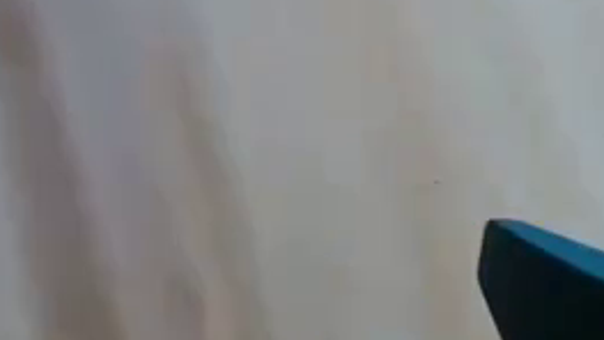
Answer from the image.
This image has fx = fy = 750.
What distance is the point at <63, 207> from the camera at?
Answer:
about 38.8 centimeters
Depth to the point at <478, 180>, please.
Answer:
about 45.4 centimeters
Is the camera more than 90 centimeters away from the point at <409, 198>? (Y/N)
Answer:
N
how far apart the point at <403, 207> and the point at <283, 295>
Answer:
about 8.6 centimeters
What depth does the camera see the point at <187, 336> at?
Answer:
about 38.6 centimeters
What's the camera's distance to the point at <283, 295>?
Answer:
about 40.6 centimeters
